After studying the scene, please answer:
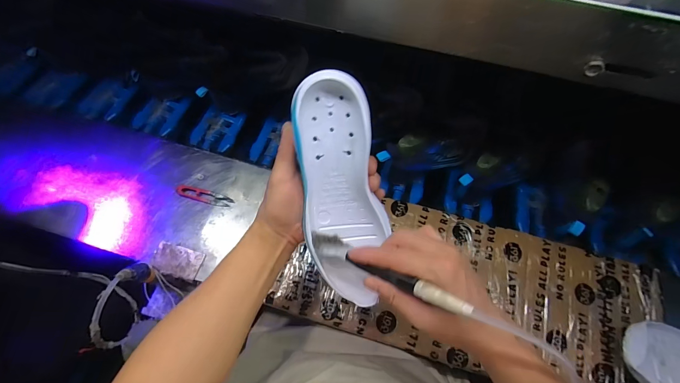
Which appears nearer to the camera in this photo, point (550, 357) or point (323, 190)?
point (323, 190)

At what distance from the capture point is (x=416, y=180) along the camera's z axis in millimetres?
644

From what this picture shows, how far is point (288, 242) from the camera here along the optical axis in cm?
36.3

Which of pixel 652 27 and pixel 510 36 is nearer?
pixel 652 27

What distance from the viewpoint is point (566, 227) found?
21.39 inches

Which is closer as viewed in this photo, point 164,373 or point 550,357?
point 164,373

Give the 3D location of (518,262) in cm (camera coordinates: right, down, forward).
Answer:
(30.3, 12.0, 53.4)

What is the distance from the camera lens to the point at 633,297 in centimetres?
51.5

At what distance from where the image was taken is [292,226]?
0.352 metres

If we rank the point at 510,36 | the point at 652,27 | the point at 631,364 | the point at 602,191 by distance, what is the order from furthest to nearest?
the point at 602,191 → the point at 631,364 → the point at 510,36 → the point at 652,27

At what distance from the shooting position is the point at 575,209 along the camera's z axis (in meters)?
0.549

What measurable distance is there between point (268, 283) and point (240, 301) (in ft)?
0.115

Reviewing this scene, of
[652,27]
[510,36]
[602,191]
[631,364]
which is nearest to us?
[652,27]

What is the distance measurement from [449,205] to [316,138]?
1.275 feet

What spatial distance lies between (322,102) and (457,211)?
415 millimetres

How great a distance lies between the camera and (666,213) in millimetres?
513

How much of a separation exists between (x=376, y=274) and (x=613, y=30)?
29.8 centimetres

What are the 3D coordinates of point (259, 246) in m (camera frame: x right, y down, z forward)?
(-0.089, 0.060, 0.347)

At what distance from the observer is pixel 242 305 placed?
0.335 meters

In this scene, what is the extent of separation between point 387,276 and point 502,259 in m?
0.339

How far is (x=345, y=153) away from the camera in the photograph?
33.5 centimetres

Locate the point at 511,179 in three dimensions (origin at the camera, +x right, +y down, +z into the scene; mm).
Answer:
(338, -23, 622)

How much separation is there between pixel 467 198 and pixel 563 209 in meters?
0.165
